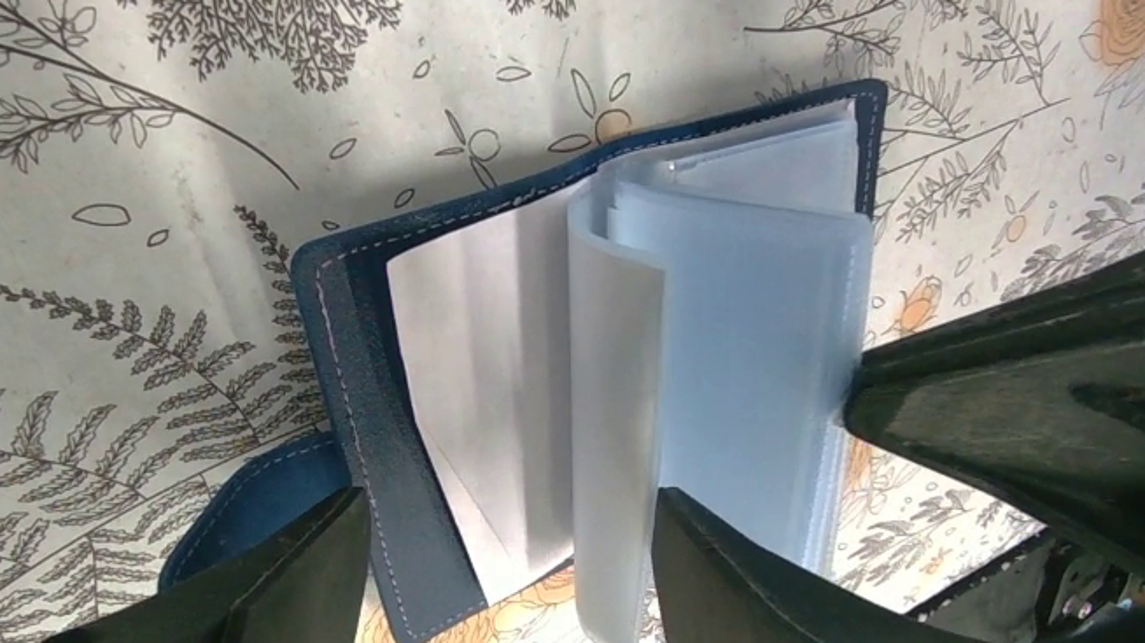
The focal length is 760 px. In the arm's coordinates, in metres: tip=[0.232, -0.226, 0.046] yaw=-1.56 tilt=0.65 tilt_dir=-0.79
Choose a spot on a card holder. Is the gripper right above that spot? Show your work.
Card holder: at (414, 417)
Spot straight below the gripper: (461, 441)
Offset right in the image ≈ -0.010 m
Offset up in the image ≈ 0.008 m
Image right, in the arm's axes = (cos(yaw), sin(yaw)) = (cos(-1.56), sin(-1.56)) = (0.011, -1.000)
Image up, in the arm's axes = (-sin(yaw), cos(yaw)) = (1.000, 0.011)
Move = offset right × image right + offset up × image up = -0.010 × (0.011, -1.000) + 0.008 × (1.000, 0.011) = (0.008, 0.010) m
New position = tip + move = (0.232, -0.226) + (0.008, 0.010) = (0.240, -0.216) m
Distance to move = √(0.008² + 0.010²) = 0.013 m
Lined up (within 0.02 m)? 0.013 < 0.02, so yes
